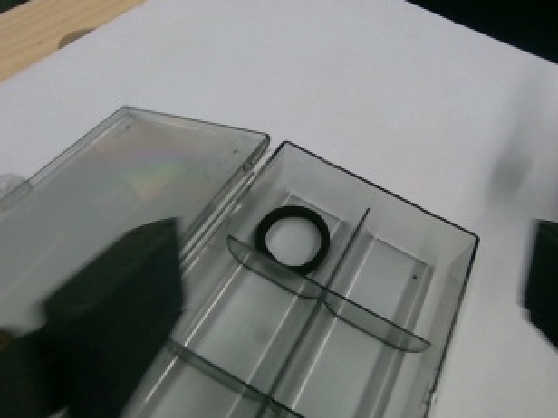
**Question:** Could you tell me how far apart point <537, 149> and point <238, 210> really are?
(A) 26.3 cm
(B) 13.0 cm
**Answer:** A

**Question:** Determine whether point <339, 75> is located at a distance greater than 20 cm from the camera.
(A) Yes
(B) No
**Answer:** A

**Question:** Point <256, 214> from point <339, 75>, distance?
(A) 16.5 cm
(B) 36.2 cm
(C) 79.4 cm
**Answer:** A

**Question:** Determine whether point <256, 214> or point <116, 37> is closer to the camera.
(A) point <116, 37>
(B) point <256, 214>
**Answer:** B

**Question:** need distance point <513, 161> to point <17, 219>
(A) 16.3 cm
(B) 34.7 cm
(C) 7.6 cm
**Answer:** B

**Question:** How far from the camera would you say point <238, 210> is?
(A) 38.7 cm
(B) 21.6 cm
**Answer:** B

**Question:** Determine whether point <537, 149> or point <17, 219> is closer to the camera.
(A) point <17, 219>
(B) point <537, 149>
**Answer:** A

